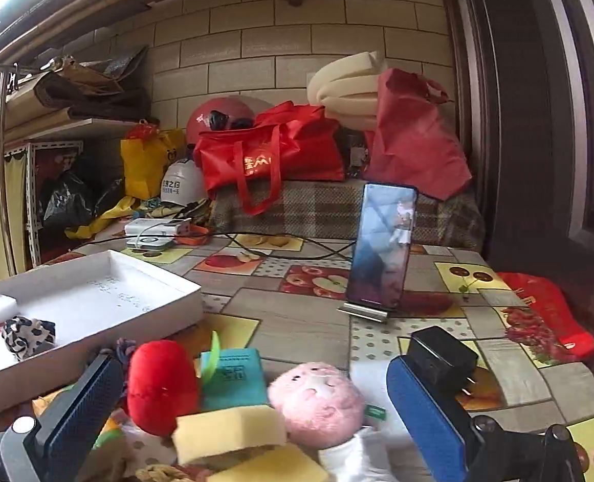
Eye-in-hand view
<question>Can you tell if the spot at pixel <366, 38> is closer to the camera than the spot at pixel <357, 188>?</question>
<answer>nope</answer>
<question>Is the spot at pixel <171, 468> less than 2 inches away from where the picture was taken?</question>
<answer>nope</answer>
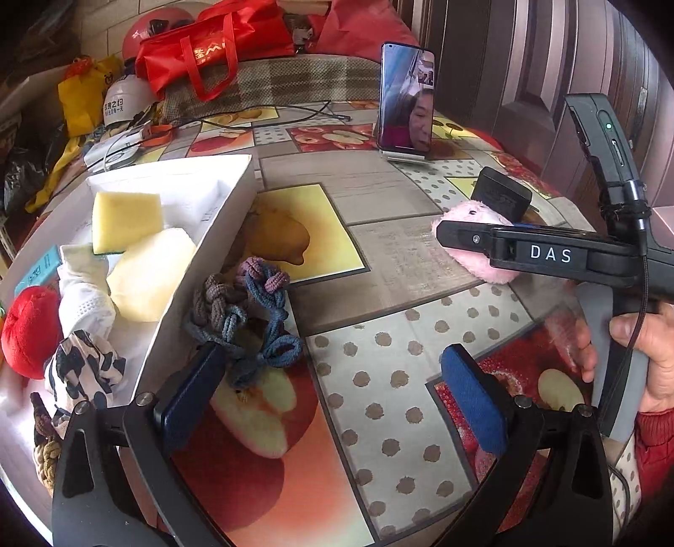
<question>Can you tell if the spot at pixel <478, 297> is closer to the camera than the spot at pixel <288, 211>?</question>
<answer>yep</answer>
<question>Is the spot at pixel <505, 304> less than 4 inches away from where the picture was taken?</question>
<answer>nope</answer>
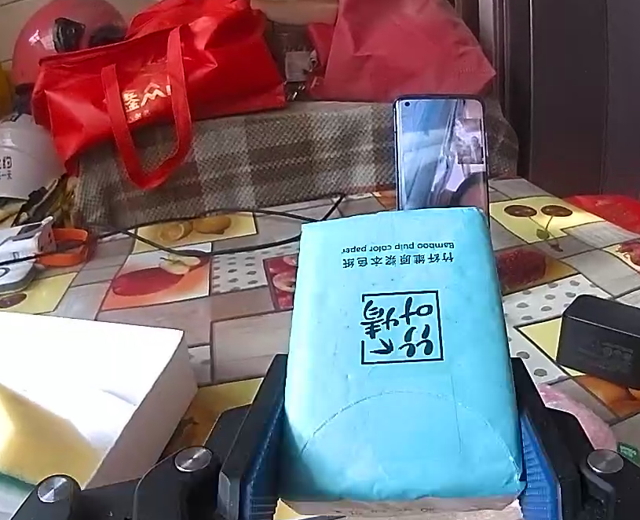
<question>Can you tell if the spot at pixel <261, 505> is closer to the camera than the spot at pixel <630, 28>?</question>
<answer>yep</answer>
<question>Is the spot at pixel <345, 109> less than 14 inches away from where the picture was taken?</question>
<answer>nope</answer>
